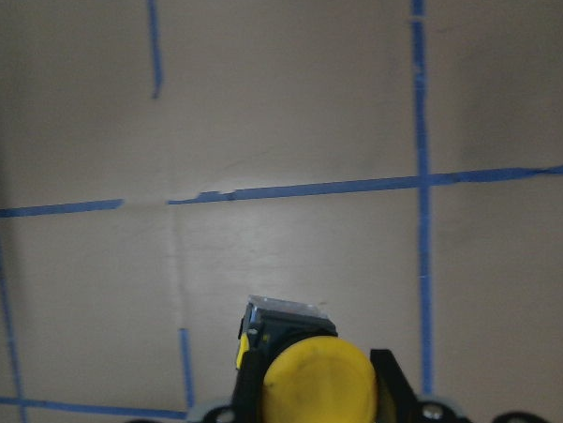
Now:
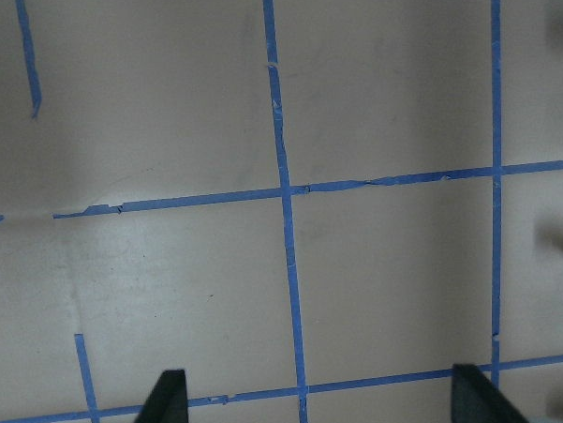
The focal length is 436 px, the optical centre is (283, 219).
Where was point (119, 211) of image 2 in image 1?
[231, 199]
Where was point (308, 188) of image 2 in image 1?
[455, 178]
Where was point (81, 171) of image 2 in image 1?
[196, 153]
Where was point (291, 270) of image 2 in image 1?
[427, 282]
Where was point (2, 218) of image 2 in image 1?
[121, 202]
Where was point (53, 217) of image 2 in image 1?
[167, 203]
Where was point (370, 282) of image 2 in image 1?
[538, 309]
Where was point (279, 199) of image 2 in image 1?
[415, 190]
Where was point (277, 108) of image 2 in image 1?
[420, 74]
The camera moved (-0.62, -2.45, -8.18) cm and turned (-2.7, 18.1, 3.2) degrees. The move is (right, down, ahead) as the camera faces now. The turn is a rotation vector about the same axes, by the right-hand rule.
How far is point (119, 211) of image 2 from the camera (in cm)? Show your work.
In image 1: (231, 199)
Lens distortion: small
With the camera's turn undone = (231, 199) rotated by (2.7, -18.1, -3.2) degrees = (78, 183)
Disparity in x = 78 - 119 = -41 px
Pixels from centre = 78 - 283 = -205 px
Depth = (focal length · move right - pixels from centre · move ahead) / disparity = (436 · (-0.62) - (-205) · (-8.18)) / (-41) = (-270.32 - 1676.9) / (-41) = -1947.22 / (-41) = 47.5 cm
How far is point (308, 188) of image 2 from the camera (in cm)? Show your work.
In image 1: (455, 178)
Lens distortion: small
With the camera's turn undone = (455, 178) rotated by (2.7, -18.1, -3.2) degrees = (307, 155)
Disparity in y = 155 - 188 = -33 px
Pixels from centre = 155 - 219 = -64 px
Depth = (focal length · move down - pixels from centre · move ahead) / disparity = (436 · (-2.45) - (-64) · (-8.18)) / (-33) = (-1068.2 - 523.52) / (-33) = -1591.72 / (-33) = 48.2 cm
